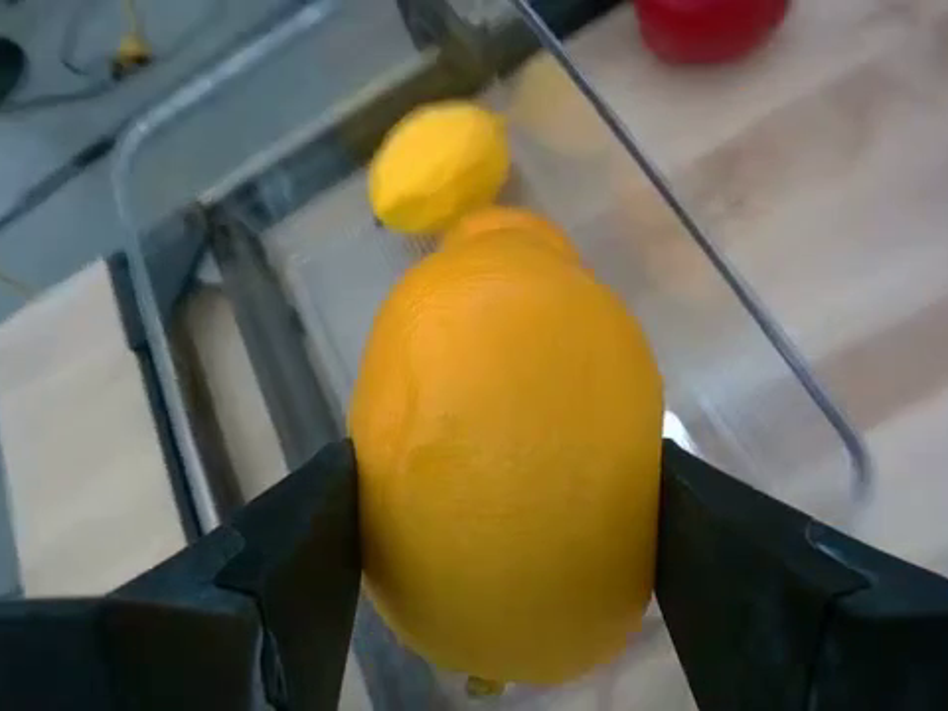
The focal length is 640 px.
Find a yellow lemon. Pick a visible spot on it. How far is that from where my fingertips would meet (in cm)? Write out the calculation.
Where the fingertips would meet: at (502, 474), depth ≈ 11.0 cm
Yellow lemon: at (443, 158), depth ≈ 26.4 cm
Forward = object depth - fingertip depth = 26.4 - 11.0 = 15.4 cm
Right of the fingertips ≈ -1.0 cm
Down from the fingertips ≈ -10.3 cm
Total distance = √(forward² + right² + down²) = √(15.4² + (-1.0)² + (-10.3)²) = 18.6 cm
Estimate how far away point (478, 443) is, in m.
0.086
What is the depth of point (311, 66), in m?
0.305
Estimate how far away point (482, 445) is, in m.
0.085
